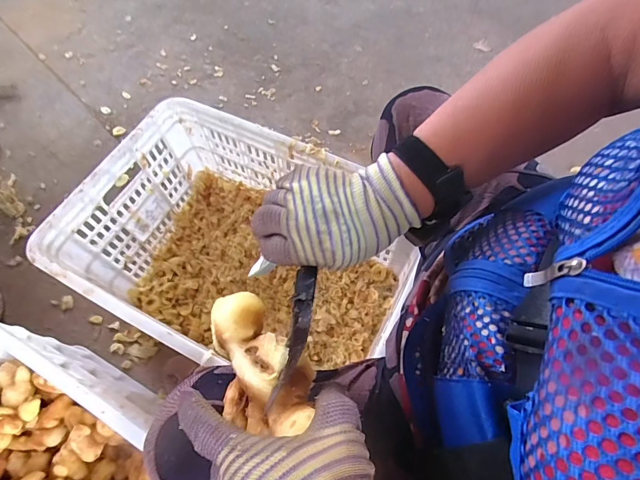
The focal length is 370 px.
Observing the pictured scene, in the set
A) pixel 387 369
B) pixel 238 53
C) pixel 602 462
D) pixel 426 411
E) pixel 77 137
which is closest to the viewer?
pixel 602 462

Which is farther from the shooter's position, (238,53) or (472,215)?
(238,53)

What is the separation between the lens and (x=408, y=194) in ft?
0.95

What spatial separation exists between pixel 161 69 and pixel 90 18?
0.38 metres

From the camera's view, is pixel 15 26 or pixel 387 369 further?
pixel 15 26

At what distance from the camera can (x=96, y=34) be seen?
1133 mm

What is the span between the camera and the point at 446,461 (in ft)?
0.81

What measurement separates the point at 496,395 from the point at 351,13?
125.4 cm

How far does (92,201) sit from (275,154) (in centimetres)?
30.2

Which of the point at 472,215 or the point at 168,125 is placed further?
the point at 168,125

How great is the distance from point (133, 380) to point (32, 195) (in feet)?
1.80

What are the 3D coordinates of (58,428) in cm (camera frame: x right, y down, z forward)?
(-39.3, 28.3, 55.0)

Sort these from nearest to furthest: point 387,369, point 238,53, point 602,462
point 602,462
point 387,369
point 238,53

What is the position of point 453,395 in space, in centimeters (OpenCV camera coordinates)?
(9.3, 10.8, 25.3)

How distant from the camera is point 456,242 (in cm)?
35.8

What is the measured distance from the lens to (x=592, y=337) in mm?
163

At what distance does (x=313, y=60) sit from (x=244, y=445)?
3.584 ft

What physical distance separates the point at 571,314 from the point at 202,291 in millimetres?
681

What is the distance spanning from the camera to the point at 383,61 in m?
1.08

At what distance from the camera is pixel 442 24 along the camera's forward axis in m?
1.14

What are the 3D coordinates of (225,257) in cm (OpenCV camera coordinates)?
(-19.1, 3.5, 73.7)

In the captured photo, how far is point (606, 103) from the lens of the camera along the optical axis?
26.0 centimetres

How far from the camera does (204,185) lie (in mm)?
793
